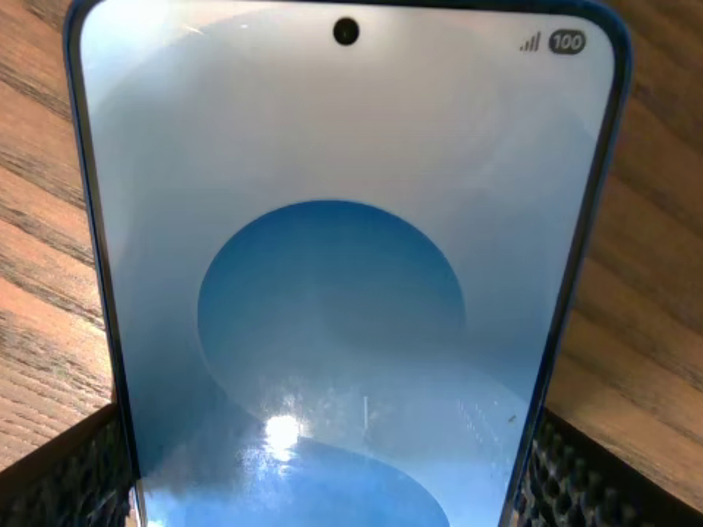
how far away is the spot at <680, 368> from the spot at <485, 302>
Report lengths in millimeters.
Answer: 49 mm
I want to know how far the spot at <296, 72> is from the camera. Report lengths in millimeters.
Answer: 62 mm
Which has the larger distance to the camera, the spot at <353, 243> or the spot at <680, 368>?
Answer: The spot at <680, 368>
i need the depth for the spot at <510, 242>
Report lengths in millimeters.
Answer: 72 mm
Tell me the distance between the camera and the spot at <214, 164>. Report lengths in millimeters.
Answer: 66 mm
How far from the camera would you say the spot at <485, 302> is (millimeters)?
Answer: 75 mm
